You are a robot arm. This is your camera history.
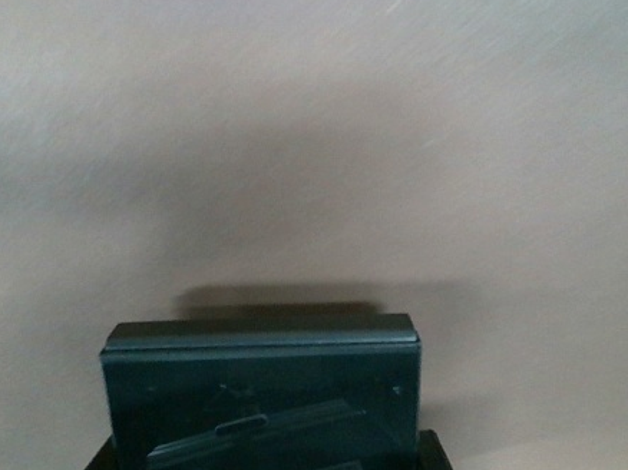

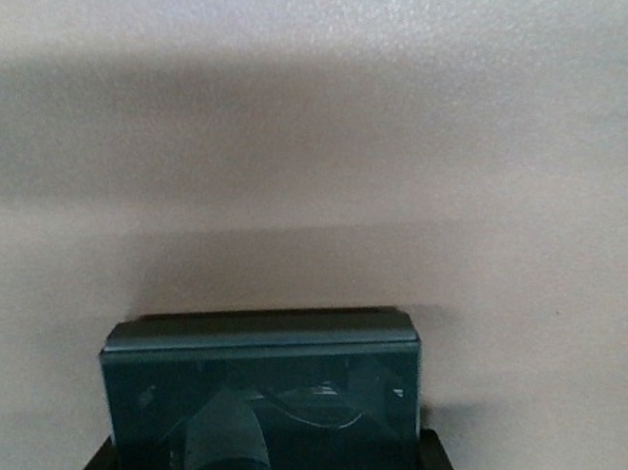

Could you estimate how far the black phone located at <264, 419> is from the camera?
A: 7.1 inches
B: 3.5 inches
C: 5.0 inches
C
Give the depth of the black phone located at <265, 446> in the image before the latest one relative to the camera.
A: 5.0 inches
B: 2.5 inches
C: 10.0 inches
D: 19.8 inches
A
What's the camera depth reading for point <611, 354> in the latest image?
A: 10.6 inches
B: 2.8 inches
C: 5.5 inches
C
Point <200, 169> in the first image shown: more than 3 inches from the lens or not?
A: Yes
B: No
A
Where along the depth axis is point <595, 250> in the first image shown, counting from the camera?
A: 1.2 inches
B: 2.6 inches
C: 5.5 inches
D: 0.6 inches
C
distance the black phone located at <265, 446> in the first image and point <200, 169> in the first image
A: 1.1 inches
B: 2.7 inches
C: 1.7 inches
B
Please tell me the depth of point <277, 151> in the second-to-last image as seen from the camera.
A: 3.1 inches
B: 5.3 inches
B
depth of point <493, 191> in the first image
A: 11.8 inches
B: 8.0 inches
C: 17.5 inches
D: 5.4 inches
D
